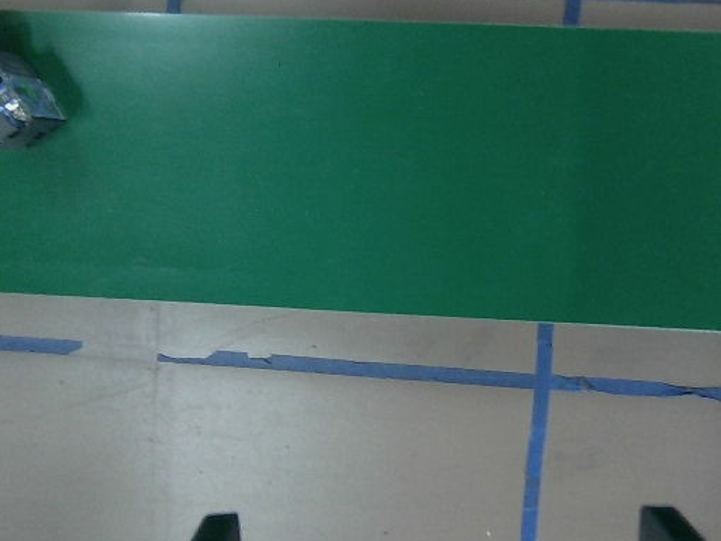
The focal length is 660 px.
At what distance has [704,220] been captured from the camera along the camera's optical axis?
32.9cm

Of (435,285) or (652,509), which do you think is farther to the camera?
(435,285)

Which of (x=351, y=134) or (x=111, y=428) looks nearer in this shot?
(x=351, y=134)

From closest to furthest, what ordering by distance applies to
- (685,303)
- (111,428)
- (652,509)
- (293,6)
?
(652,509)
(685,303)
(293,6)
(111,428)

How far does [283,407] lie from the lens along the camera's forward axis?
434 mm

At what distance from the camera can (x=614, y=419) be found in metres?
0.41

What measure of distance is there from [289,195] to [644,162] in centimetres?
18.4

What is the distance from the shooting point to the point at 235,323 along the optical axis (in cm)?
43.2

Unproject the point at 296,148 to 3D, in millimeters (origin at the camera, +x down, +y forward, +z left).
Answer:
(-64, 349, 34)

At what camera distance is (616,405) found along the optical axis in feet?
1.35

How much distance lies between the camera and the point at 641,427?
1.350 ft

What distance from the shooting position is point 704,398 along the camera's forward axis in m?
0.41

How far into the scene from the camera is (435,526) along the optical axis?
0.43 meters

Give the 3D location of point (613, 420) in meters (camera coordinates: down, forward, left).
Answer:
(0.097, 0.413, -0.163)

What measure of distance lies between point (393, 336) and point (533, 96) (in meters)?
0.17

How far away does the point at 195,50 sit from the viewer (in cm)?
35.0

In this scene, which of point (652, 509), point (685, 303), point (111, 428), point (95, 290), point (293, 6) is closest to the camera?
point (652, 509)

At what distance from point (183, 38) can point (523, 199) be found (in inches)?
7.71

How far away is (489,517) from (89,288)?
0.940 ft

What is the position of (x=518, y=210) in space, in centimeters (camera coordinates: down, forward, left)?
(-3.1, 33.9, -8.2)

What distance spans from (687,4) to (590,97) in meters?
0.12

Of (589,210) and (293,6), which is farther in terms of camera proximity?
(293,6)

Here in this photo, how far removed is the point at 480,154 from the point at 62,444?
33.9 cm
